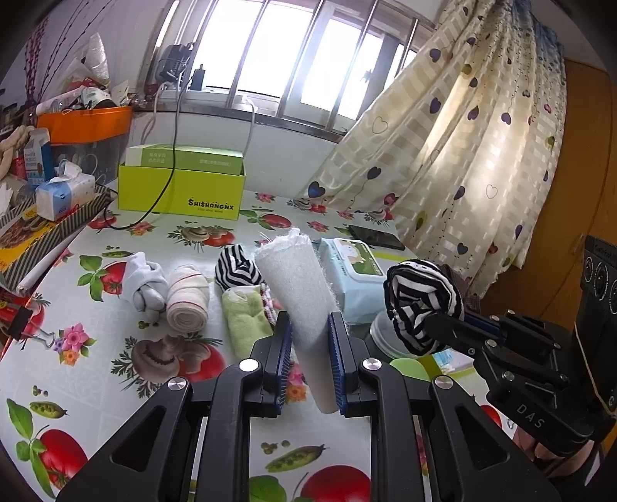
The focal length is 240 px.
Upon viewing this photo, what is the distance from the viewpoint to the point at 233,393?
0.06m

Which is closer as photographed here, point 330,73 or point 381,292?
point 381,292

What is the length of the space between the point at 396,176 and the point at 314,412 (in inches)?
24.55

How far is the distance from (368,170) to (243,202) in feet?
1.11

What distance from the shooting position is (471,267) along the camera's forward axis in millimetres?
817

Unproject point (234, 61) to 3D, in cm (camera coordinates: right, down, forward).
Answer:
(-19.9, -54.2, 45.9)

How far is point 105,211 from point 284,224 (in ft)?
1.31

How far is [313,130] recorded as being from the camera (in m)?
0.58

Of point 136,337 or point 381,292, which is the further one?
point 381,292

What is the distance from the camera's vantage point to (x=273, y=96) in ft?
1.90

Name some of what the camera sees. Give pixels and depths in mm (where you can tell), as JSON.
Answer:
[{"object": "flowered counter", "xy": [116, 371]}, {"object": "white fluffy rolled towel", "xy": [299, 286], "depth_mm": 113}]

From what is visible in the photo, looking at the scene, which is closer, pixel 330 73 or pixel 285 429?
pixel 285 429

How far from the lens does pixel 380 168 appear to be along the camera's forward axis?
0.59 m

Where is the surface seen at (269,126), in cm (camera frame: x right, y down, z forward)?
(-9.7, -35.0, 54.9)

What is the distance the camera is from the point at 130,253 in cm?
28.9

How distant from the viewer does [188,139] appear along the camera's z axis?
0.52 metres

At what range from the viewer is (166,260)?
12.05 inches

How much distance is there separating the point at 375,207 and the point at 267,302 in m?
0.56
